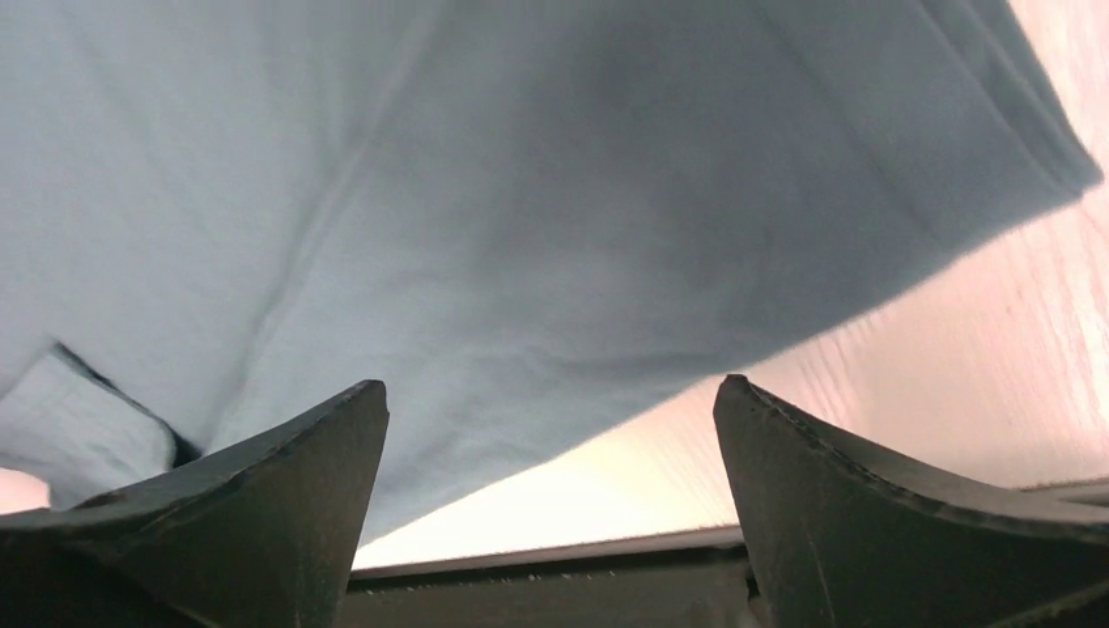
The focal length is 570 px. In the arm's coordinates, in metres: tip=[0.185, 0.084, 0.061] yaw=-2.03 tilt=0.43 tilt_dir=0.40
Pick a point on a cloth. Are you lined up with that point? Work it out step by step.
Cloth: at (521, 208)
Where the gripper would land: (591, 290)
Offset right in the picture ≈ -0.025 m
Offset up in the picture ≈ 0.026 m
Picture right, in the arm's axes = (cos(yaw), sin(yaw)) = (cos(-2.03), sin(-2.03)) = (-0.443, -0.896)
Picture up, in the arm's axes = (-sin(yaw), cos(yaw)) = (0.896, -0.443)
Move = offset right * picture right + offset up * picture up = -0.025 * (-0.443, -0.896) + 0.026 * (0.896, -0.443) = (0.034, 0.011) m
New position = tip + move = (0.185, 0.084) + (0.034, 0.011) = (0.219, 0.095) m
Distance to move = sqrt(0.034^2 + 0.011^2) = 0.036 m
Lined up (within 0.02 m)? 0.036 >= 0.02, so no
